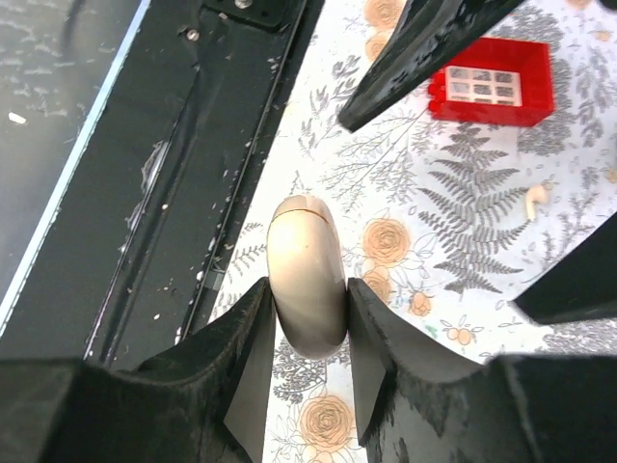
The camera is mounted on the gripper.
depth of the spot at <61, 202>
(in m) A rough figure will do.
Around 0.32 m.
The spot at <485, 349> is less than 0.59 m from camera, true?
Yes.
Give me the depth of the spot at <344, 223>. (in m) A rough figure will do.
Around 0.34 m.
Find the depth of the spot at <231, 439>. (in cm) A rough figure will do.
Around 7 cm.
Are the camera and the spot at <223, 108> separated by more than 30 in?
No.
